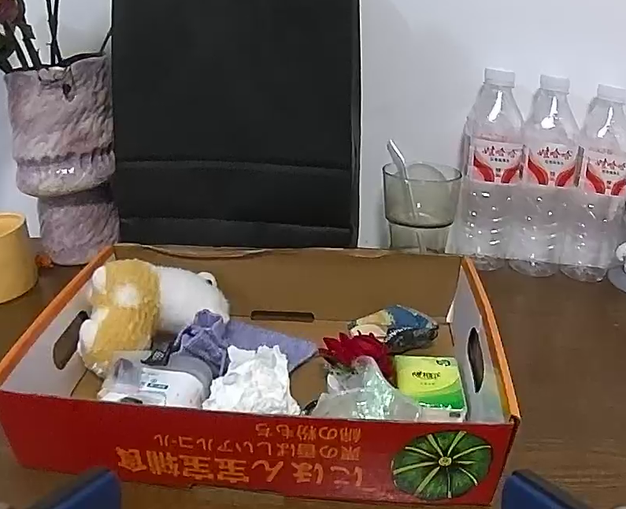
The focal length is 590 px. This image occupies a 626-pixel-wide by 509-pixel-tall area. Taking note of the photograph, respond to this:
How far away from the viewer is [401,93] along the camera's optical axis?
0.643m

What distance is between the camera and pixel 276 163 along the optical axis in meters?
0.578

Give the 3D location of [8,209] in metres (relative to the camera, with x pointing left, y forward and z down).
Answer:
(0.447, 0.782, -0.078)

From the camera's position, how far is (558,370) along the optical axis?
0.472 metres

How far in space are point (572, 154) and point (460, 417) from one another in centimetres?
34.4

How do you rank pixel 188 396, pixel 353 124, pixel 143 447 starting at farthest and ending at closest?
pixel 353 124, pixel 188 396, pixel 143 447

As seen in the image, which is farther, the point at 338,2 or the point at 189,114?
the point at 189,114

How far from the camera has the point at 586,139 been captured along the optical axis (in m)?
0.582

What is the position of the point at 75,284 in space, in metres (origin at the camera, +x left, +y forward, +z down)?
(0.196, 0.459, 0.021)

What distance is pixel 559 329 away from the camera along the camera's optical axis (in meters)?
0.537

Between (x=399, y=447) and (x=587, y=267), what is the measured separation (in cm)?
43.5

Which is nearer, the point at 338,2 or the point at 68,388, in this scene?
the point at 68,388

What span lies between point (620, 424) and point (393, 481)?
0.208 meters

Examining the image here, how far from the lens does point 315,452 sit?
0.320m

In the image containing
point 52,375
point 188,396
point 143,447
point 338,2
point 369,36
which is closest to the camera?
point 143,447

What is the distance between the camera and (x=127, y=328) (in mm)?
440

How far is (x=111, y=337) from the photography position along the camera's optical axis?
0.428 meters

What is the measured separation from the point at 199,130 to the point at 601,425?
460 millimetres

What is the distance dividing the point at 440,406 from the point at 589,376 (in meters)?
0.168

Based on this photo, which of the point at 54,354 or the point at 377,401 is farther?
the point at 54,354

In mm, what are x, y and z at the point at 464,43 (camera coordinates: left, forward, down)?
(-165, 607, -237)

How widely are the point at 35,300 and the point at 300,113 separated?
1.129ft

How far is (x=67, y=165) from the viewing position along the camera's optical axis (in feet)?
1.996
